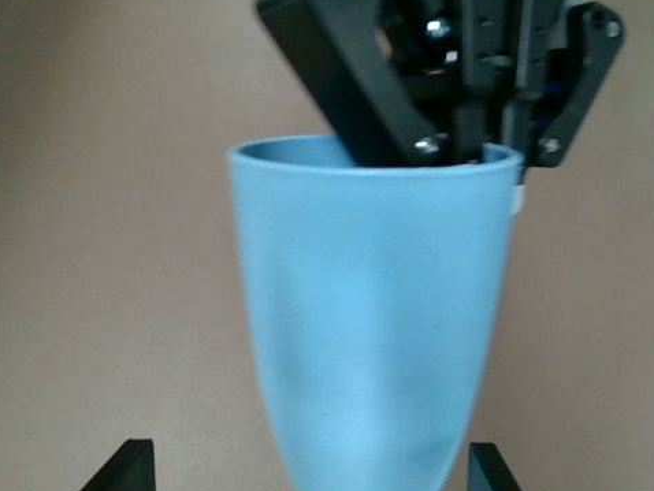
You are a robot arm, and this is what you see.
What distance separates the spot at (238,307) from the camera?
about 22 in
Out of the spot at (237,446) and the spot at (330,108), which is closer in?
the spot at (330,108)
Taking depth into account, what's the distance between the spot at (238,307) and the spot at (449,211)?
about 18 in
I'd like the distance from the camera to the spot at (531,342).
about 23 in
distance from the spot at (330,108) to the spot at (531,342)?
about 19 in
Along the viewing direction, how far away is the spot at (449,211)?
about 6 in
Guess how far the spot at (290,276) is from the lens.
about 6 in
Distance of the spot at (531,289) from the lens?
about 23 in
